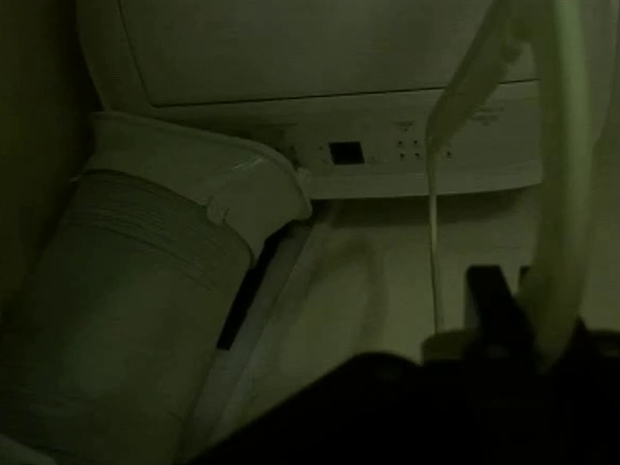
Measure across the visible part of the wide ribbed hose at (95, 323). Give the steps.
True size ≈ 14.9 cm
Edge pixels: (25, 287), (203, 379)
Apparent size = sqrt((203 - 25)^2 + (379 - 287)^2) = 200 px
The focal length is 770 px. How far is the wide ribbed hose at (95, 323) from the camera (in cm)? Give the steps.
Depth = focal length * true size / apparent size = 770 * 14.9 / 200 = 57.4 cm
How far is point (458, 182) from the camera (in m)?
0.614
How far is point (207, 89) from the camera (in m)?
0.604
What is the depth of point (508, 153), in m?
0.588
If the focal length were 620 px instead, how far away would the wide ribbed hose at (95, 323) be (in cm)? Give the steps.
Depth = focal length * true size / apparent size = 620 * 14.9 / 200 = 46.2 cm
